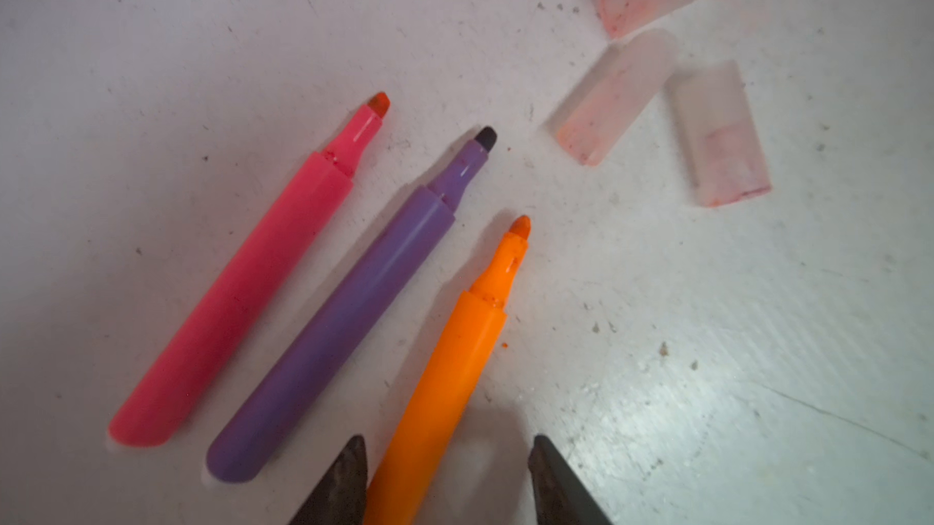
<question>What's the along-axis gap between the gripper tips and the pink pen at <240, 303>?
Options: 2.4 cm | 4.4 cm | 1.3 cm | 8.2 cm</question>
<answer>2.4 cm</answer>
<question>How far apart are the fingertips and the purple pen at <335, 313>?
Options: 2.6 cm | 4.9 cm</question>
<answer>4.9 cm</answer>
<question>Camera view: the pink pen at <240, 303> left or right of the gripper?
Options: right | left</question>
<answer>left</answer>
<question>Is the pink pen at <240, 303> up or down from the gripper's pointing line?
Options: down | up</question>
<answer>up</answer>
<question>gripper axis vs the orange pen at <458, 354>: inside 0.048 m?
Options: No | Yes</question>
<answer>Yes</answer>
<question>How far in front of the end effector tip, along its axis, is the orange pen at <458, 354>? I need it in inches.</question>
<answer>0.4 in.</answer>
